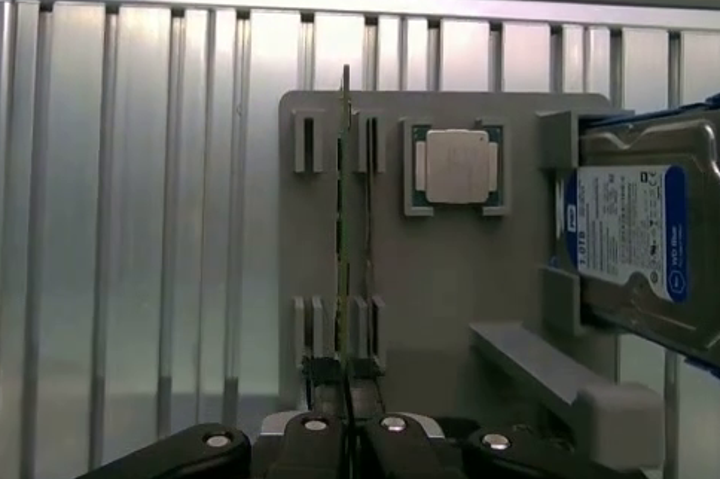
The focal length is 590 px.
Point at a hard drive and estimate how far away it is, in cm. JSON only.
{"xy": [676, 235], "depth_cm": 25.0}
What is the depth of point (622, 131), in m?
0.291
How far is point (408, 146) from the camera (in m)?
0.347
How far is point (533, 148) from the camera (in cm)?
36.3
